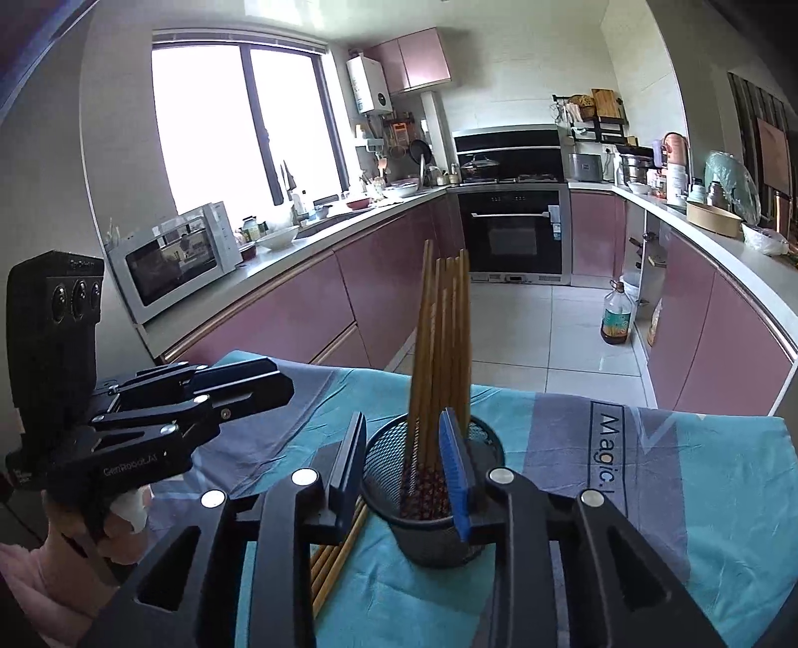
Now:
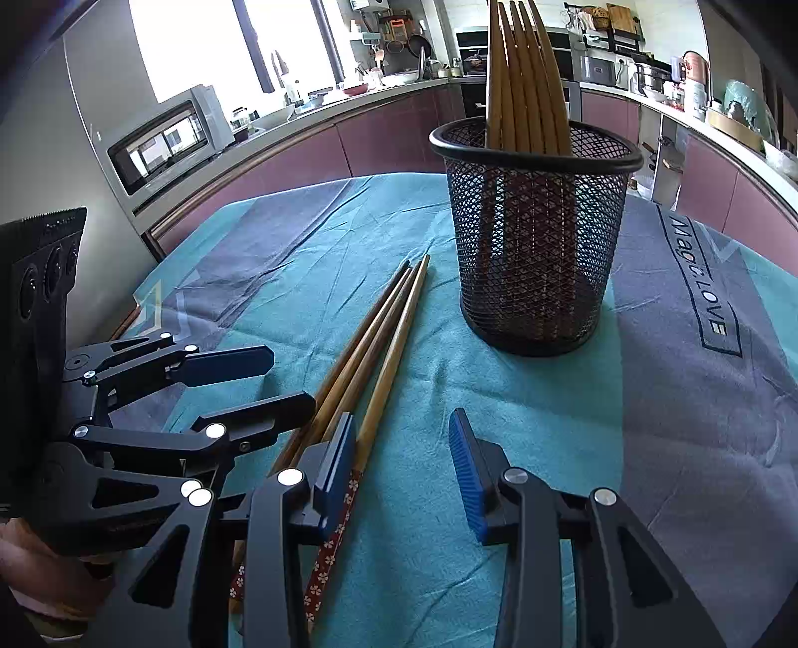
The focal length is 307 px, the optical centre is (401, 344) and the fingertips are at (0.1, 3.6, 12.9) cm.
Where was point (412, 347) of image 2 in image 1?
[358, 552]
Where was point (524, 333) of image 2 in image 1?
[425, 558]
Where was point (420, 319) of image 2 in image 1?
[366, 533]
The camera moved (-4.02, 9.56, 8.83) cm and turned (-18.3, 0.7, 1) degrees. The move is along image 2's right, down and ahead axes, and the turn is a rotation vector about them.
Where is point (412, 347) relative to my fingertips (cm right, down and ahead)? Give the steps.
Match in image 1: (358, 552)
Lens distortion: too large to triangulate
Depth by eye ≈ 15.9 cm
Right of the camera = (x - centre x) * depth / focal length = (412 - 401) * 15.9 / 307 = 0.6 cm
Down from the camera = (y - centre y) * depth / focal length = (347 - 344) * 15.9 / 307 = 0.2 cm
From the fingertips = (right, down, depth) - fingertips = (0.6, 0.2, 15.9) - (0.1, 3.6, 12.9) = (0.5, -3.4, 3.0) cm
Between the fingers? no
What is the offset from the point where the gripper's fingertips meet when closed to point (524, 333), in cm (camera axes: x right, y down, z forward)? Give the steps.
Match in image 1: (425, 558)
Lens distortion: noticeable, but triangulation still works here
Corrected for the turn = (425, 558) rotated by (18.3, -0.7, -1) degrees = (420, 435)
Parallax in x = 420 - 524 = -104 px
Pixels from centre = 420 - 401 = 19 px
Depth = (focal length * move right - pixels from centre * move ahead) / parallax = (307 * (-4.02) - 19 * 8.83) / (-104) = (-1234.14 - 167.77) / (-104) = -1401.91 / (-104) = 13.5 cm
Right of the camera ≈ 5.8 cm
Down from the camera ≈ -0.5 cm
From the fingertips = (right, down, depth) - fingertips = (5.8, -0.5, 13.5) - (0.1, 3.6, 12.9) = (5.7, -4.1, 0.6) cm
Between the fingers? no
